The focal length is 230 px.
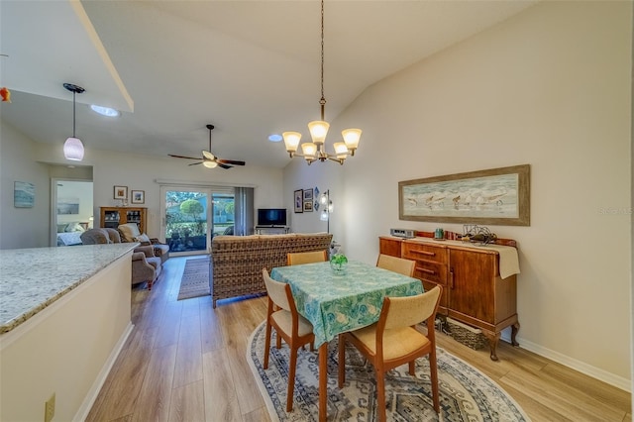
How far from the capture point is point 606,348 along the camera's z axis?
177 cm

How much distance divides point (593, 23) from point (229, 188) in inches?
278

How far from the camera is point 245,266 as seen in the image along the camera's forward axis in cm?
331

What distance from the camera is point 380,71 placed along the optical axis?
11.2 ft

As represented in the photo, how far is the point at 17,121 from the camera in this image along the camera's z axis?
3994 mm

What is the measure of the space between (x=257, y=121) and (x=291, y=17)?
7.94 ft

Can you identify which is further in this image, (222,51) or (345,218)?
(345,218)

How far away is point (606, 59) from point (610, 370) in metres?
2.36

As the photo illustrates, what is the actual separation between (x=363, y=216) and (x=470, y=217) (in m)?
1.78

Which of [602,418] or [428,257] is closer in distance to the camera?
[602,418]

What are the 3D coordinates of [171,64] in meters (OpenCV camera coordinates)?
(-1.94, -1.95, 3.06)

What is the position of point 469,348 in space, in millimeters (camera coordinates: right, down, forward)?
(1449, 1308, 2186)

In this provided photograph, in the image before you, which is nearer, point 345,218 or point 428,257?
point 428,257

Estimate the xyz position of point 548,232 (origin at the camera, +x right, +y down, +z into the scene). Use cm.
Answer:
(205, 19, 204)

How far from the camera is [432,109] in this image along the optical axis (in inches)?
116

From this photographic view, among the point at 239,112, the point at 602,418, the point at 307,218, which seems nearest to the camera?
the point at 602,418

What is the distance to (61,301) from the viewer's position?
1224 mm

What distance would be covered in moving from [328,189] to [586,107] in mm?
3783

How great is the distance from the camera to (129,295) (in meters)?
2.50

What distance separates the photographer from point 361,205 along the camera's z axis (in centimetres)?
417

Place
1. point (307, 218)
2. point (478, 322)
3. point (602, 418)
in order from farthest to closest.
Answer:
point (307, 218) → point (478, 322) → point (602, 418)

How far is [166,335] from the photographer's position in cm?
240

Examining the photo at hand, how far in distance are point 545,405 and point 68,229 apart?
8.83m
